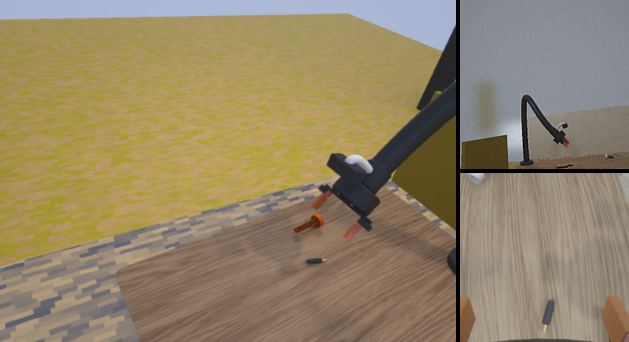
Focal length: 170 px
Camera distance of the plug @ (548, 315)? 192 mm.
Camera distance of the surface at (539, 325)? 198 mm.
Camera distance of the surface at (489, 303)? 210 mm.
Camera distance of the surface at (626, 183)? 258 mm.
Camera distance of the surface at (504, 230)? 240 mm.
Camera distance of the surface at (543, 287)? 212 mm.
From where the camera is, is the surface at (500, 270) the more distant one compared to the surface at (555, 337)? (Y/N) Y.
